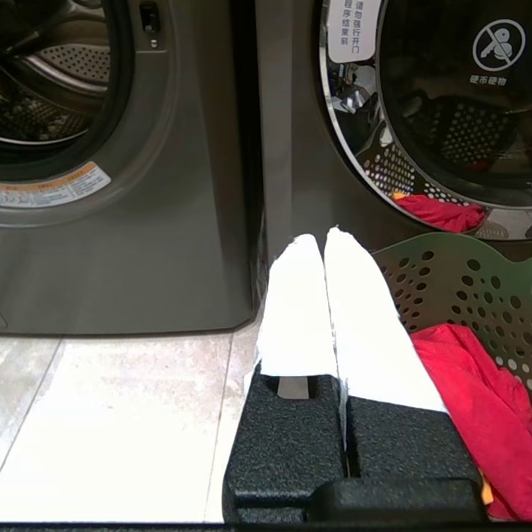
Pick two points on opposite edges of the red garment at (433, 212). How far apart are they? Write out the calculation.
True size ≈ 11.7 cm
Edges: (399, 206), (481, 222)
Apparent size = √((481 - 399)² + (222 - 206)²) = 84 px
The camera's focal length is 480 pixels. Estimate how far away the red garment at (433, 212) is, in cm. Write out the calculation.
Distance = focal length · true size / apparent size = 480 · 11.7 / 84 = 66.9 cm
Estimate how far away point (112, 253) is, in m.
0.757
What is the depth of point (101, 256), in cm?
76.1
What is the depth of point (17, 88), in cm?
100.7
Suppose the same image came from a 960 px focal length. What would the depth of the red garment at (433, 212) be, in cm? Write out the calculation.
Distance = focal length · true size / apparent size = 960 · 11.7 / 84 = 133.7 cm
